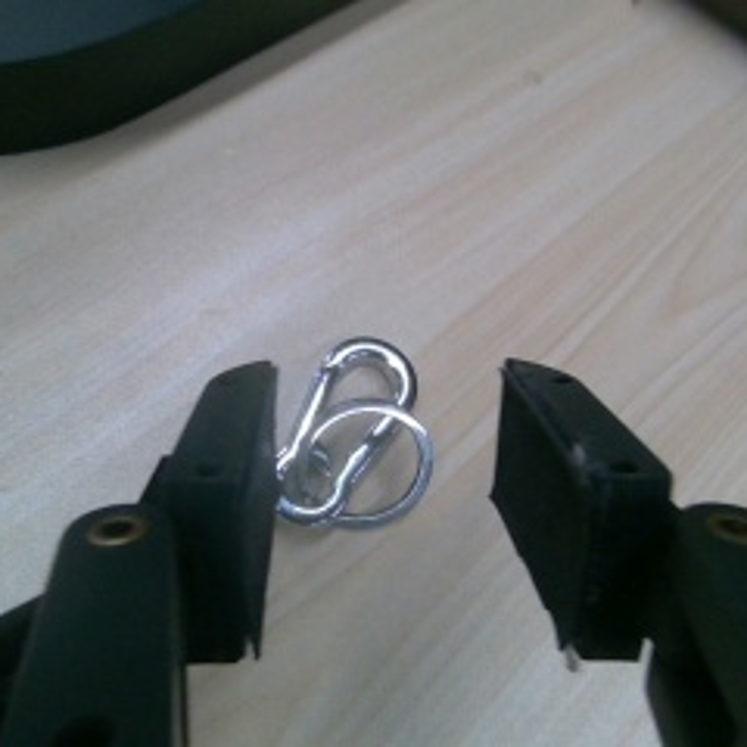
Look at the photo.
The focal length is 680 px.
Operator: Tell me how far into the scene the small silver carabiner sits, measured from the camera. Tell me briefly.
Robot: About 14.8 cm.
Operator: I need the width of the small silver carabiner. Tell me briefly.
Robot: I'd put it at 3.2 cm.
